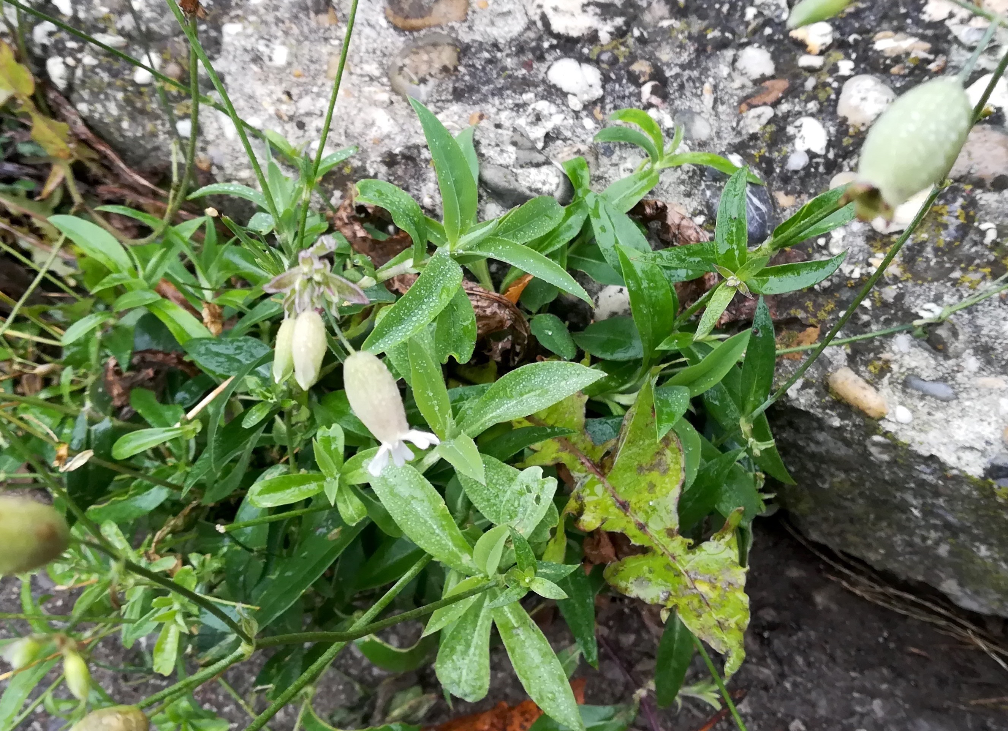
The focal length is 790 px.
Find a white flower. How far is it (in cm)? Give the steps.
Location: (381, 410)
Edges: (354, 354), (405, 462)
Span in pixels = sqrt((405 - 354)^2 + (462 - 354)^2) = 119 px
Actual span ≈ 1.6 cm
Distance from the camera = focal length * actual span / span in pixels = 790 * 1.6 / 119 = 10.6 cm
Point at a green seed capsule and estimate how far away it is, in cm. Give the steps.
Location: (911, 146)
Edges: (858, 217), (961, 85)
Span in pixels = sqrt((961 - 858)^2 + (217 - 85)^2) = 167 px
Actual span ≈ 1.9 cm
Distance from the camera = focal length * actual span / span in pixels = 790 * 1.9 / 167 = 9.0 cm
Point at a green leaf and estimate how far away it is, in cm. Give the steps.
Location: (450, 173)
Edges: (417, 101), (466, 228)
Span in pixels = sqrt((466 - 417)^2 + (228 - 101)^2) = 136 px
Actual span ≈ 2.2 cm
Distance from the camera = focal length * actual span / span in pixels = 790 * 2.2 / 136 = 12.8 cm
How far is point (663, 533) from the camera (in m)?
0.14
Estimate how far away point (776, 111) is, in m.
0.16
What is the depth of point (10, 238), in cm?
17.8
